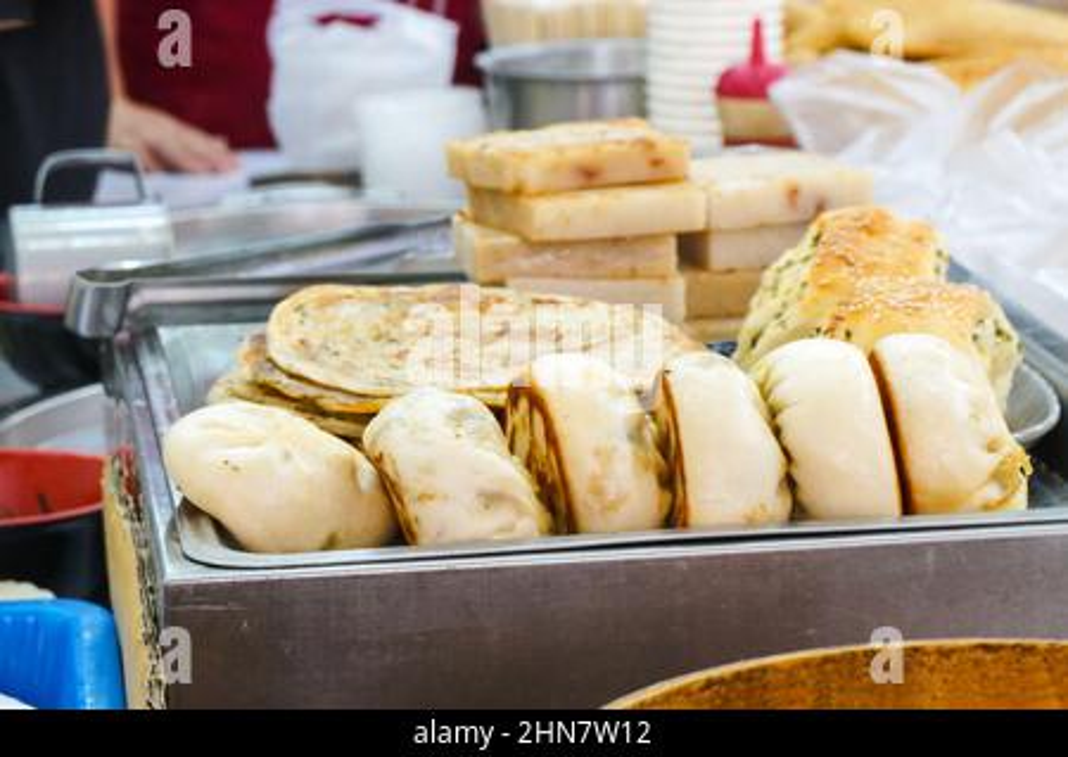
Compare the pan-fried bun at 276,480 with the fried flatbread at 452,338 and say which is bigger.

fried flatbread

How long do you think the white rice cake block at 570,157 is, in millimetres? Number only.

114

Measure the straight-line distance from the golden-brown bun at 834,274 to the metal pot at 563,81. Answer in millimetres. Number only.

680

